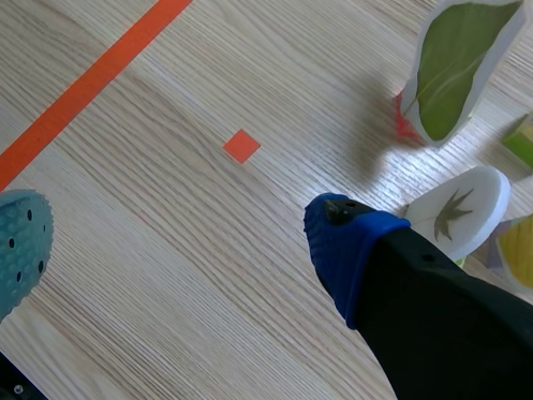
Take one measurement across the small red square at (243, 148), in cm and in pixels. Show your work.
Actual size ≈ 1.9 cm
Opposite edges: (232, 137), (250, 155)
Size in pixels = sqrt((250 - 232)^2 + (155 - 137)^2) = 25 px
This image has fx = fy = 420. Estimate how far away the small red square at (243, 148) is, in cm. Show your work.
Distance = focal length * actual size / size in pixels = 420 * 1.9 / 25 = 31.9 cm
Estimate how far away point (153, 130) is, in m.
0.310
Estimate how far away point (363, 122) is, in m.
0.318
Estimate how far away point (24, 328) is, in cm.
27.6
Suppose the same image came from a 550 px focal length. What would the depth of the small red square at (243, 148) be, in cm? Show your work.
Distance = focal length * actual size / size in pixels = 550 * 1.9 / 25 = 41.8 cm
